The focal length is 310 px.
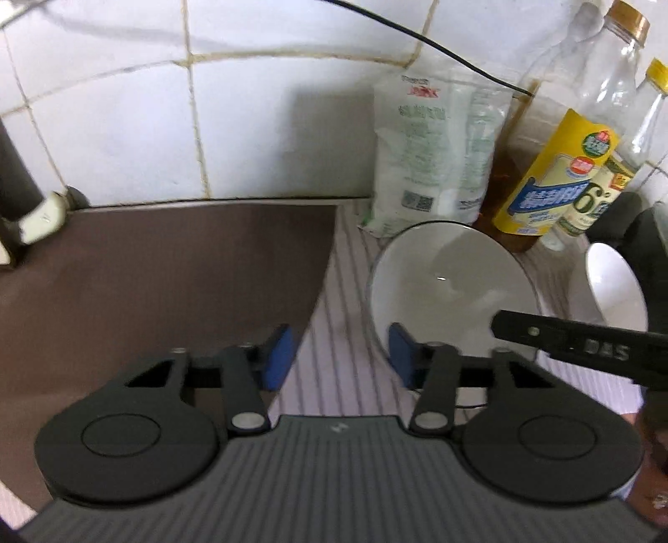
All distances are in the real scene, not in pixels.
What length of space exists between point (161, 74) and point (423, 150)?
18.8cm

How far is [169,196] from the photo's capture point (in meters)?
0.25

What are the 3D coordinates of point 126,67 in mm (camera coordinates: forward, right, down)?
(144, -141, -126)

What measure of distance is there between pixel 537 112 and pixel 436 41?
0.10 m

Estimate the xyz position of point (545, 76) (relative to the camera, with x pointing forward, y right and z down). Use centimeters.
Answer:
(17.3, 16.3, -14.1)

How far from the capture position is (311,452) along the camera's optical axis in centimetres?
5.1

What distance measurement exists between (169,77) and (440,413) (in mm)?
229

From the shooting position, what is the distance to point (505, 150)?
228mm

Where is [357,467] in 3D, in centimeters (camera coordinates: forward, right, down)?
(4.7, 0.4, 3.8)

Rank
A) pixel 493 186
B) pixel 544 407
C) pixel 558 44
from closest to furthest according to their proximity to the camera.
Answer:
1. pixel 544 407
2. pixel 558 44
3. pixel 493 186

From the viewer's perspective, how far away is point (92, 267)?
200 millimetres

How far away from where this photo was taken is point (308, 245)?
248mm

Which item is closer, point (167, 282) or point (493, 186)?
point (167, 282)

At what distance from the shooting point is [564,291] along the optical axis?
10.52 inches

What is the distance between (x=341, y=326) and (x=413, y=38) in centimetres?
20.4

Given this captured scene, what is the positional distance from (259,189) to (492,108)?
0.678ft

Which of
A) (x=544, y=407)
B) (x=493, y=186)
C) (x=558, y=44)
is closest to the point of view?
(x=544, y=407)

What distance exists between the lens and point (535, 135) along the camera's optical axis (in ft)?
0.63

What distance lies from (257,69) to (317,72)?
4.0 cm

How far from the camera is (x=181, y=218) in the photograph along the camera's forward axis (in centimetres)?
24.3

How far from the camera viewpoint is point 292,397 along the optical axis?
0.18m

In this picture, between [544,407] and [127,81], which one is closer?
[544,407]

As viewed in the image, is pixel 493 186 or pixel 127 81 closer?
pixel 127 81
